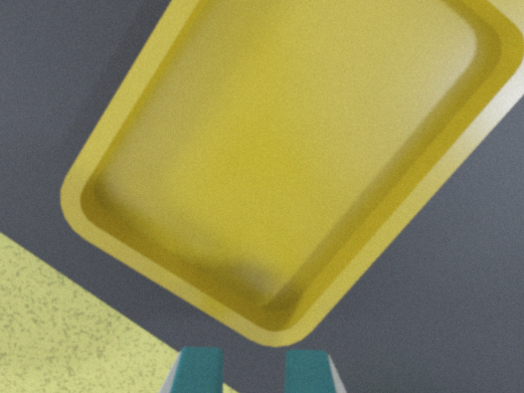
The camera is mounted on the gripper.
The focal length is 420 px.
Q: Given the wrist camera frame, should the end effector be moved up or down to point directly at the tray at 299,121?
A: up
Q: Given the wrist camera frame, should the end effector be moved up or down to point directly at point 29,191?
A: up
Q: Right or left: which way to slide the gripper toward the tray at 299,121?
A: right
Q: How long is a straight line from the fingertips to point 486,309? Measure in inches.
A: 2.7
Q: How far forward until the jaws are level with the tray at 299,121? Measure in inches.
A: 0.9
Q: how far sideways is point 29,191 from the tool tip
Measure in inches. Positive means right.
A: -2.3
